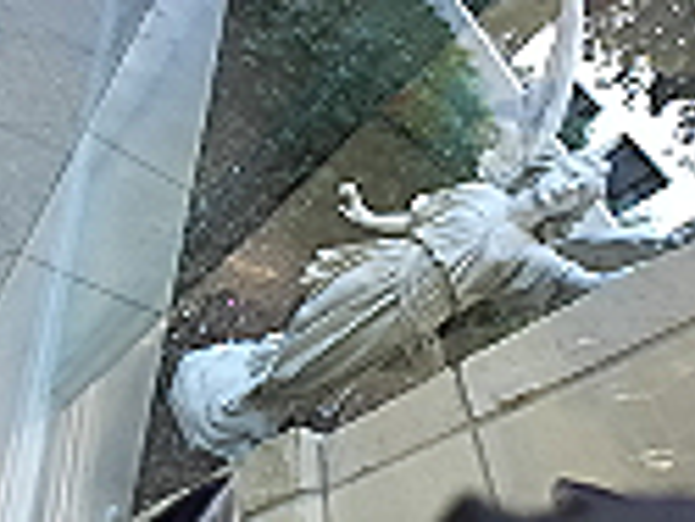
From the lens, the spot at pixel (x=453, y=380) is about 22.5 in away.
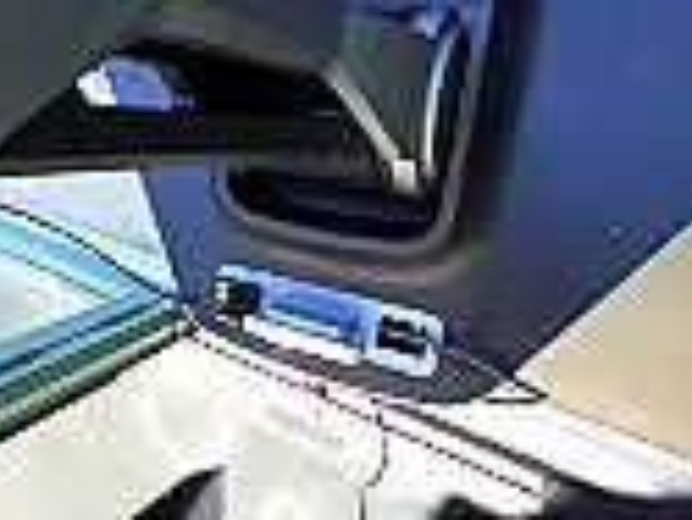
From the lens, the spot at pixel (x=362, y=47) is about 10.4 in away.
